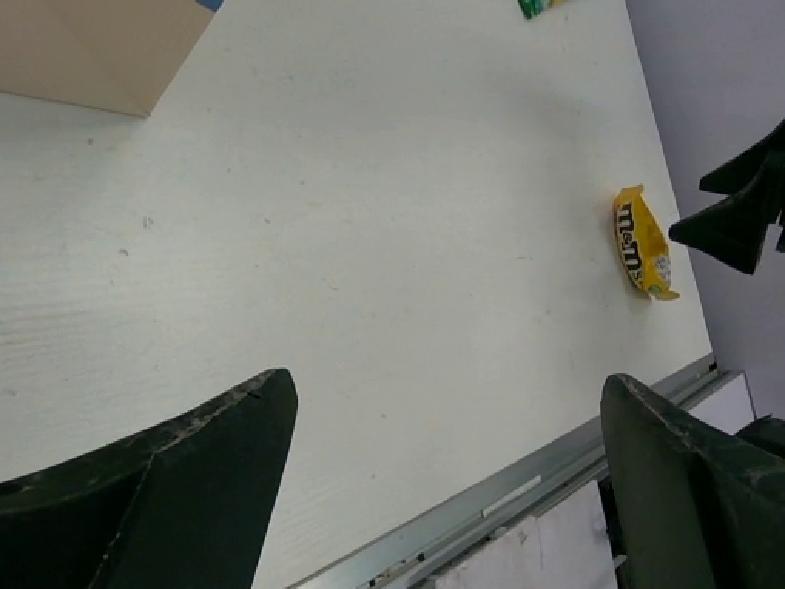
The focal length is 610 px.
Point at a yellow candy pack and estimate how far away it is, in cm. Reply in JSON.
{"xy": [643, 250], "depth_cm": 62.3}
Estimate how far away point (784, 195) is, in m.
0.456
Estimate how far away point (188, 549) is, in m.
0.096
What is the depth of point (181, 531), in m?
0.094
